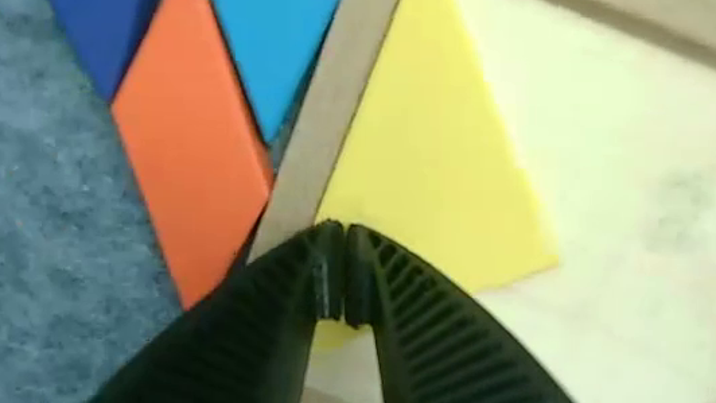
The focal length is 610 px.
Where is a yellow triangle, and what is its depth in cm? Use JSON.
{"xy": [432, 140], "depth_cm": 10.9}
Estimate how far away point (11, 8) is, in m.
0.115
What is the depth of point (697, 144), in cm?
11.4
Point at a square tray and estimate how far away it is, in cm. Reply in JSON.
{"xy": [345, 72], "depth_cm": 10.6}
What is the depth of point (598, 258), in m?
0.120
